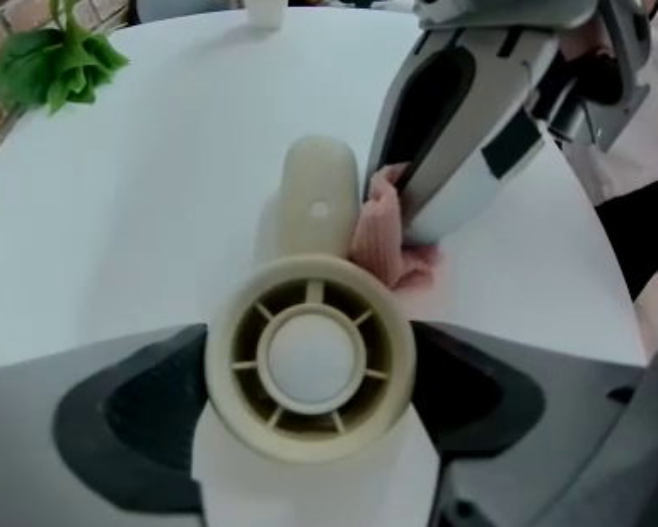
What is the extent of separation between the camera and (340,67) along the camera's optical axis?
0.20 m

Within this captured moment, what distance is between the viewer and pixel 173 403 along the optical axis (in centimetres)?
7.3

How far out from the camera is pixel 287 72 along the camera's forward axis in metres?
0.19

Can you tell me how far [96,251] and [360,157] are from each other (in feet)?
0.60

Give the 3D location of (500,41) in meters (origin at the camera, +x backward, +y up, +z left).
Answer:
(-0.064, 0.077, -0.067)

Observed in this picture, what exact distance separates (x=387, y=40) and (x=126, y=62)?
31.2 centimetres

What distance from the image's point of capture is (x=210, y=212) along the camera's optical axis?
0.14 m

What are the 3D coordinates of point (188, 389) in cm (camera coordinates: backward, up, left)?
(-8.1, -4.6, 4.7)

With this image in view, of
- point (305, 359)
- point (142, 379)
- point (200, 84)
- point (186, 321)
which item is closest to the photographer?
point (142, 379)

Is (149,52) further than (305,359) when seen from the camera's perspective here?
Yes

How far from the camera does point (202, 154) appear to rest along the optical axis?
152mm

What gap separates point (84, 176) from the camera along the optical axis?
0.14m

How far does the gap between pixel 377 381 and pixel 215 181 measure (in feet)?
0.46

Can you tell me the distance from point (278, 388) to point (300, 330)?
0.79 inches

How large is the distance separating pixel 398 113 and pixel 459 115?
0.04m

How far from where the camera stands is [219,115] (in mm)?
165

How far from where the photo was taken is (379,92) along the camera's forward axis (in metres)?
0.19

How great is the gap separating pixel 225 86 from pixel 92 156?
0.13 m

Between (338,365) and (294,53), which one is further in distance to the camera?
(294,53)

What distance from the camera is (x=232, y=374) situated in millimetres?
84

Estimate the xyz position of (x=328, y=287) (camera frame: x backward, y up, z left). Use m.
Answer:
(-0.100, -0.009, 0.000)

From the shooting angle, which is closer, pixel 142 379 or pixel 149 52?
pixel 142 379

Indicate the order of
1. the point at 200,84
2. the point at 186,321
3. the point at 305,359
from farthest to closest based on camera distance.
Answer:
the point at 200,84
the point at 186,321
the point at 305,359
